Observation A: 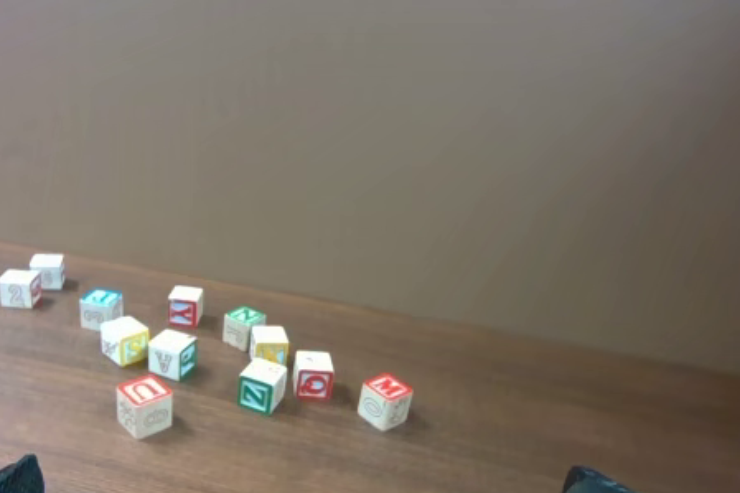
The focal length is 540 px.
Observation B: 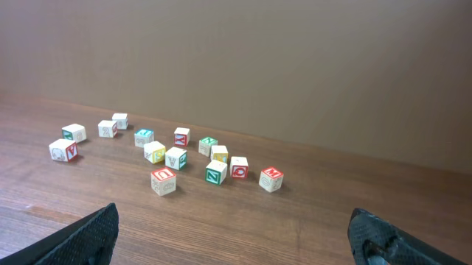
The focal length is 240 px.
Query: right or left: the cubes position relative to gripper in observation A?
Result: left
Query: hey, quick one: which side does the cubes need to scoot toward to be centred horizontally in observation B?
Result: right
